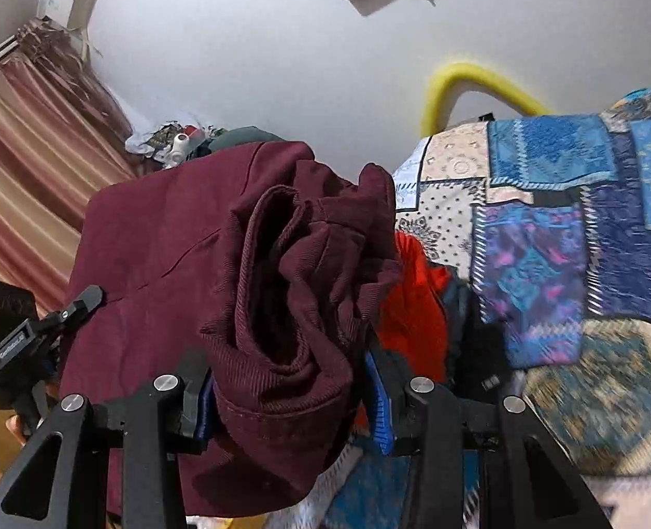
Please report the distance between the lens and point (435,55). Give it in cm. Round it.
95

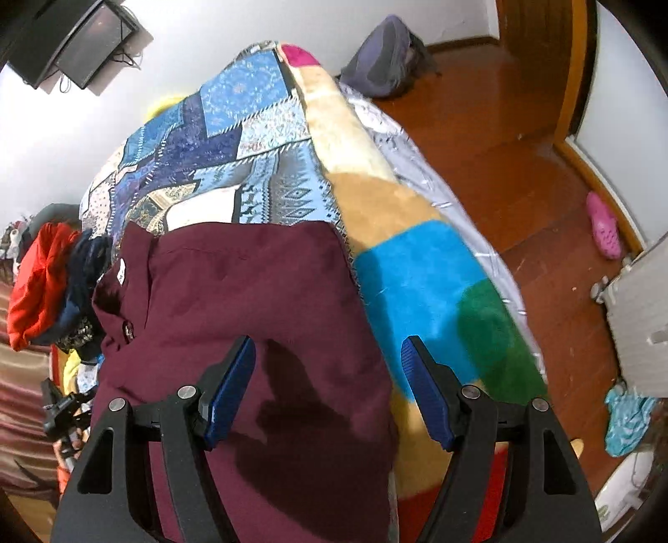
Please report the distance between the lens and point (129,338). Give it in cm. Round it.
25

